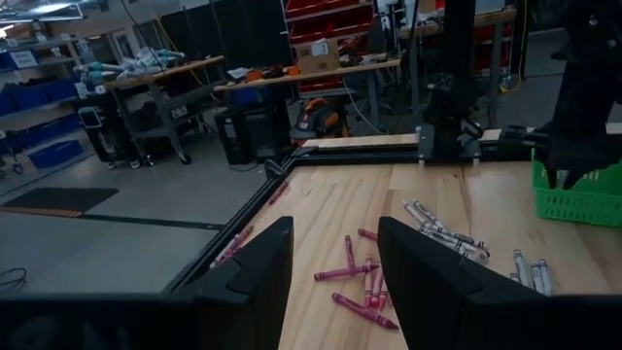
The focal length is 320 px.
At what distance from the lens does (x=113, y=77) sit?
3.43 meters

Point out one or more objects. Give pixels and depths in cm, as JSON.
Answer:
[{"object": "desk", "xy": [330, 198], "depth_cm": 63.5}]

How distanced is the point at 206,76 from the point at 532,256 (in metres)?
4.06

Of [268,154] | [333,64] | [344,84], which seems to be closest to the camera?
[333,64]

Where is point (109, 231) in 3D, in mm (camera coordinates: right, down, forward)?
(-1630, 433, 2499)

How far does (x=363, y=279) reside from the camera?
42.5 cm

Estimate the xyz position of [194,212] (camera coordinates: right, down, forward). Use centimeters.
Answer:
(-95.4, 28.0, 253.7)

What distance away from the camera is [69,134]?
4.97m

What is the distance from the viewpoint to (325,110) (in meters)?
2.34

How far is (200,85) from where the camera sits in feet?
12.95

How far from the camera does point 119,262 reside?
209.4 cm

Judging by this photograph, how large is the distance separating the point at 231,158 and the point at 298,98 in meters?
1.24

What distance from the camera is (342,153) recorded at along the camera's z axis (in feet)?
2.62

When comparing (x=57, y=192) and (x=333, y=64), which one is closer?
(x=333, y=64)

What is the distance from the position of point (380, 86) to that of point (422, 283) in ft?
11.16

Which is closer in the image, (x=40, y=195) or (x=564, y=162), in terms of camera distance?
(x=564, y=162)

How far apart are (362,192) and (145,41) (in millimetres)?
5353

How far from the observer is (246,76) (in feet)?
10.14
